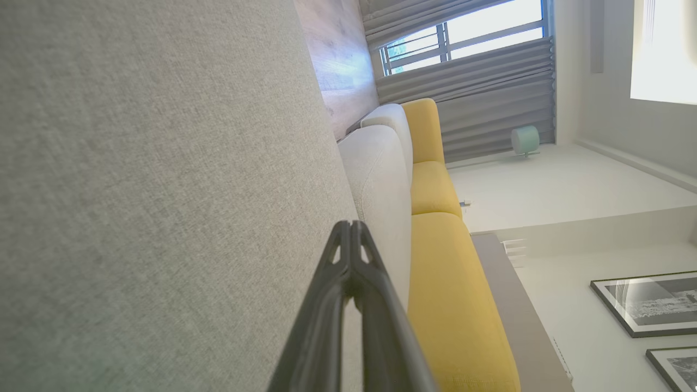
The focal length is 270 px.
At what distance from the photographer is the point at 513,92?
312.5 centimetres

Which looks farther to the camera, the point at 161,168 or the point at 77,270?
the point at 161,168

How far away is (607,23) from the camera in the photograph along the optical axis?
2365mm

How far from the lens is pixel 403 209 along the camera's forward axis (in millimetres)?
1089

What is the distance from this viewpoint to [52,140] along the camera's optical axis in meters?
0.086

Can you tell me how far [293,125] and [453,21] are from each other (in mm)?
3796

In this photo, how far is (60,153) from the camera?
0.088 meters

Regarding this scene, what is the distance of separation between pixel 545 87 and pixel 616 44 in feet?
2.451

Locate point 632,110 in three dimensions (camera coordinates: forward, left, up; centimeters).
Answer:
(228.6, -258.6, 88.2)

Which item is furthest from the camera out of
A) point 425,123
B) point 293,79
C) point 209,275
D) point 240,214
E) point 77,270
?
point 425,123

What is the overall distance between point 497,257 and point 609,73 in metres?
2.460

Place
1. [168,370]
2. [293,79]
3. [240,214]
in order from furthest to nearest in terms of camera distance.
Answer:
1. [293,79]
2. [240,214]
3. [168,370]

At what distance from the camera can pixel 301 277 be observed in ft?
0.699

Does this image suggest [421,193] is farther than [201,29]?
Yes

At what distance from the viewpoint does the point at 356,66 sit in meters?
2.410

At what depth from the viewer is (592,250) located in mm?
1807

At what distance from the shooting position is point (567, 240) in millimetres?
1813

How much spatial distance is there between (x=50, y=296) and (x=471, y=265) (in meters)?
1.314

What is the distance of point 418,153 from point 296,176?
8.794ft

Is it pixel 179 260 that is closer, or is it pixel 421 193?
pixel 179 260

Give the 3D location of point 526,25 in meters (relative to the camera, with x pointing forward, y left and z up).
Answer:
(2.971, -2.063, 2.109)

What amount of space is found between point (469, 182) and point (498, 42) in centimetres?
177.5

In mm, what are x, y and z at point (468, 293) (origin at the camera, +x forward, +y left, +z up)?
(1029, -465, -335)
